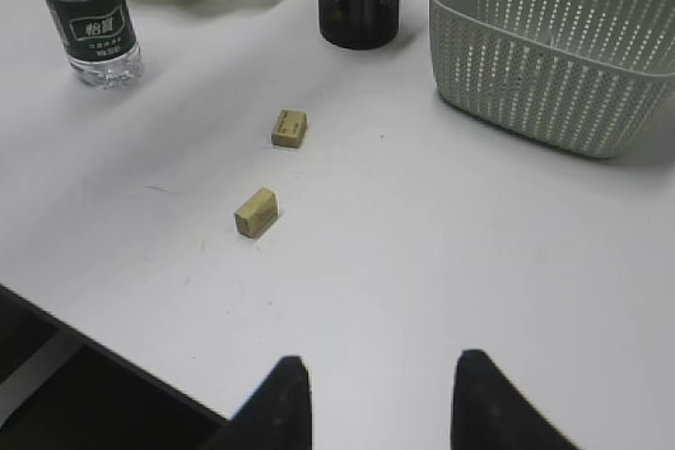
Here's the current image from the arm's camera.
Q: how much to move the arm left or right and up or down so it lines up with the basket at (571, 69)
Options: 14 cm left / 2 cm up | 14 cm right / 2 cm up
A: 14 cm right / 2 cm up
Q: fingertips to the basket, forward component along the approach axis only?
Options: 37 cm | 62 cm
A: 37 cm
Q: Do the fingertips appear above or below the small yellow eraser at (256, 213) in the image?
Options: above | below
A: below
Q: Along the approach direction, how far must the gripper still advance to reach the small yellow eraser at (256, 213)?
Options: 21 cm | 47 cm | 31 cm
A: 31 cm
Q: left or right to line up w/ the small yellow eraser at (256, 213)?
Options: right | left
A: left
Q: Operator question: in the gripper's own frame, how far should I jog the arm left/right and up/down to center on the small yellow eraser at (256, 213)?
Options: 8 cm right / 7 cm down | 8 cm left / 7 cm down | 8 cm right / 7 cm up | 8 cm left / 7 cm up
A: 8 cm left / 7 cm down
